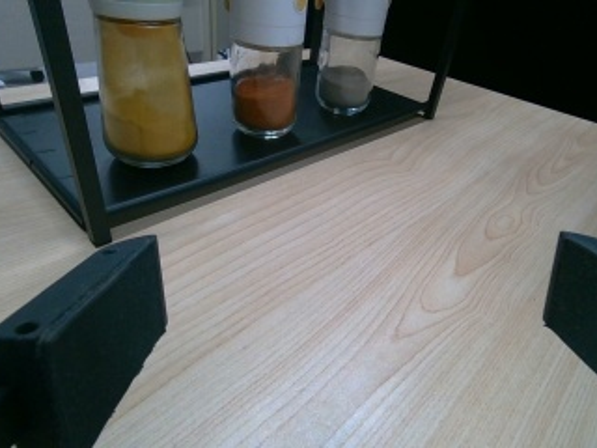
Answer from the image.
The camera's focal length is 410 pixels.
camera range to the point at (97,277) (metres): 0.072
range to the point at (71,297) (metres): 0.065
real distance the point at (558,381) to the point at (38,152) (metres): 0.368
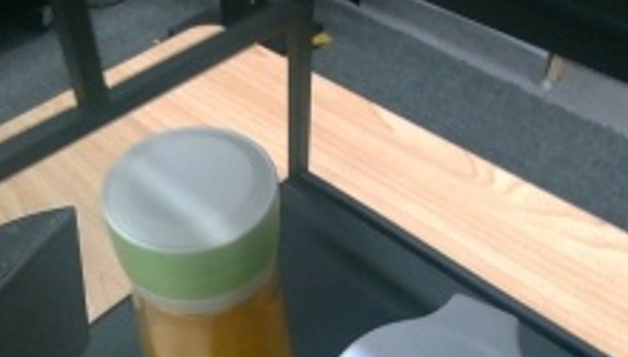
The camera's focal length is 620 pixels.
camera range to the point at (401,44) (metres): 1.825
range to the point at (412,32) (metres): 1.862
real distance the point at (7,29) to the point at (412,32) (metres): 1.150
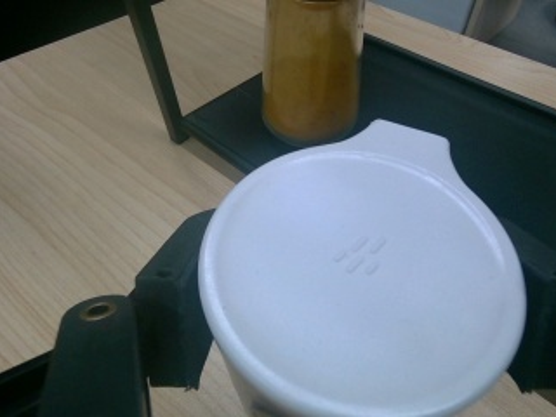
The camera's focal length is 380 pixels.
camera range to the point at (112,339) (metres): 0.061
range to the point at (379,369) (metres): 0.061
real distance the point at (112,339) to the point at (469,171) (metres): 0.276
